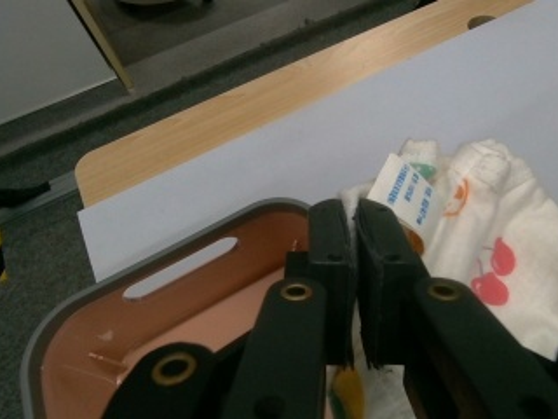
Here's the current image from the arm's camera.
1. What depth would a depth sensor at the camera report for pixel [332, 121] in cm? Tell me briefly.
That's 40.6 cm.
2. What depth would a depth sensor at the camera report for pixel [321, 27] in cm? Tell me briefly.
That's 149.1 cm.
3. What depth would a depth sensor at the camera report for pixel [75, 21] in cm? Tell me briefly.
That's 117.4 cm.
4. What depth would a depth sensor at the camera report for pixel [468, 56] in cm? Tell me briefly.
That's 43.1 cm.
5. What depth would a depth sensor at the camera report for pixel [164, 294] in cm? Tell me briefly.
That's 27.7 cm.
